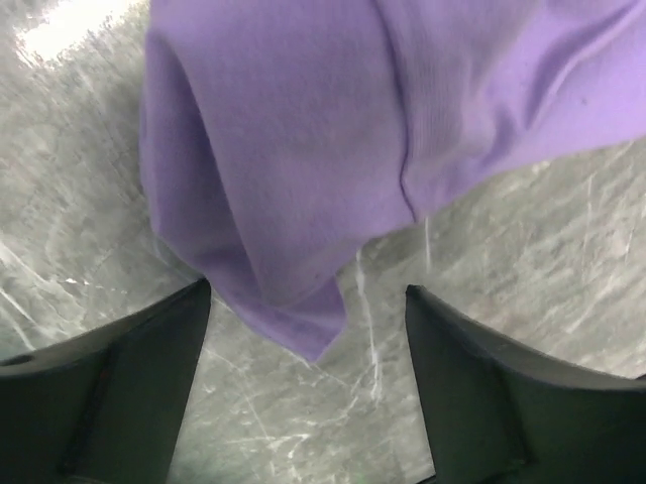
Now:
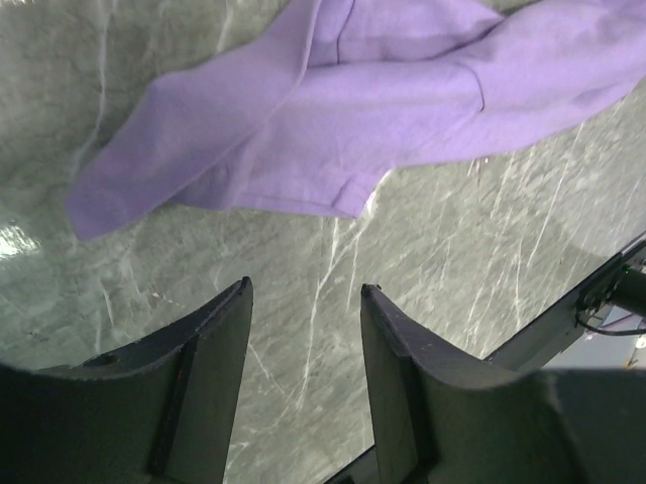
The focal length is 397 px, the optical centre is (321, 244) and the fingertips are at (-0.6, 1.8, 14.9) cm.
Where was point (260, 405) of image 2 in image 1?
[310, 397]
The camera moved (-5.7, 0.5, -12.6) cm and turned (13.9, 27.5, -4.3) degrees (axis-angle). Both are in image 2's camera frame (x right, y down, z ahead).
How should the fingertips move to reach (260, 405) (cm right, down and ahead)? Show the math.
Same point in image 1: (310, 397)
Lens distortion: small
Corrected for the turn = (310, 397) rotated by (-13.9, -27.5, 4.3) degrees = (59, 552)
Parallax in x = 59 - 260 = -201 px
Pixels from centre = 59 - 321 = -262 px
Depth = (focal length * move right - pixels from centre * move ahead) / parallax = (397 * (-5.7) - (-262) * (-12.6)) / (-201) = (-2262.9 - 3301.2) / (-201) = -5564.1 / (-201) = 27.7 cm
Right of the camera ≈ -4.3 cm
Down from the camera ≈ 11.4 cm
From the fingertips = (right, down, depth) - fingertips = (-4.3, 11.4, 27.7) - (-0.6, 1.8, 14.9) = (-3.7, 9.6, 12.8) cm
Between the fingers? no
